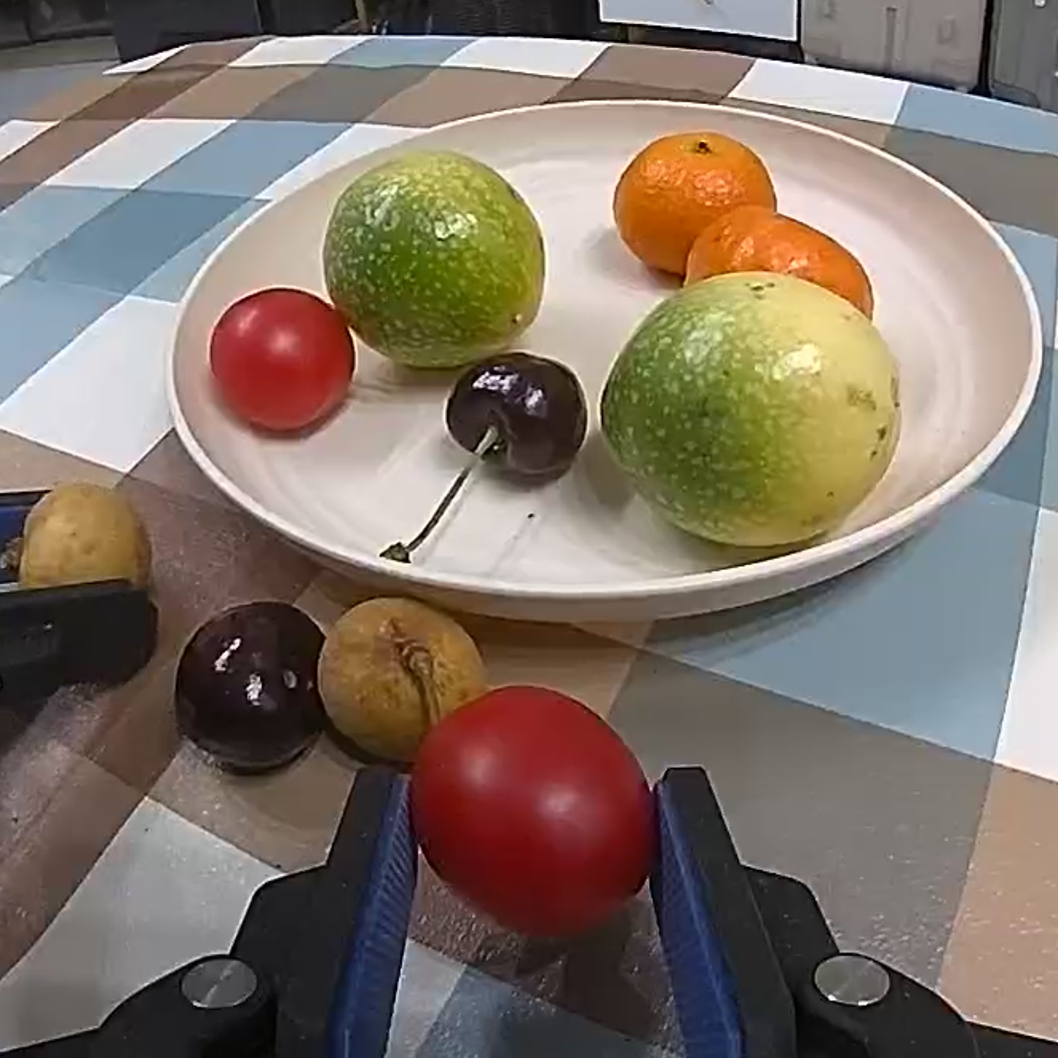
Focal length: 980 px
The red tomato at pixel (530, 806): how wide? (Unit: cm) 3.1 cm.
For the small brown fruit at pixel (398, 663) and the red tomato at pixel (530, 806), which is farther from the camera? The small brown fruit.
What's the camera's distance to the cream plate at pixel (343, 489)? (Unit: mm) 202 mm.
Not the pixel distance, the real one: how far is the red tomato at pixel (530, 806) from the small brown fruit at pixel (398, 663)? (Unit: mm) 43 mm.
